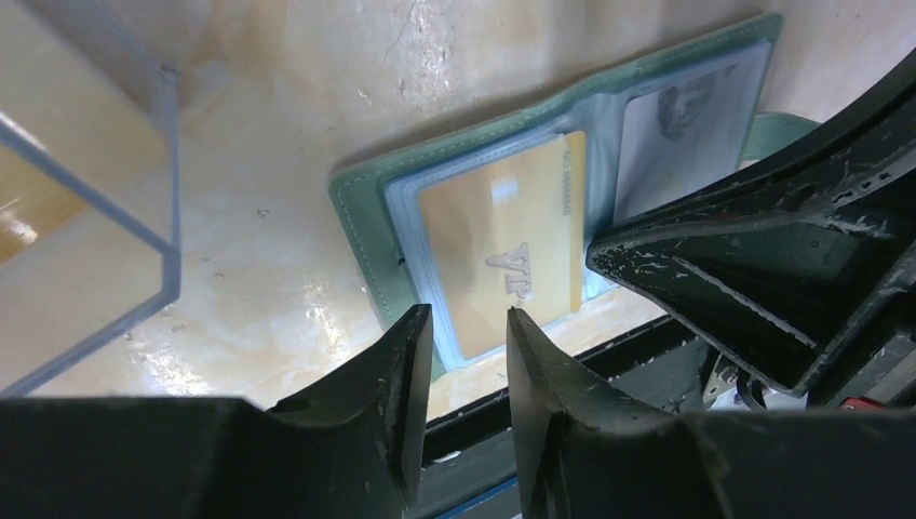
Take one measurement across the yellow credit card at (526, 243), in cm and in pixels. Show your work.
Real span ≈ 5.3 cm
Endpoints: (439, 270), (581, 227)
Apparent span = √((581 - 439)² + (270 - 227)²) = 148 px
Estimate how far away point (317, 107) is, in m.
0.11
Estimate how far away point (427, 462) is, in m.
0.24
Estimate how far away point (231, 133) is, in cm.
10.9
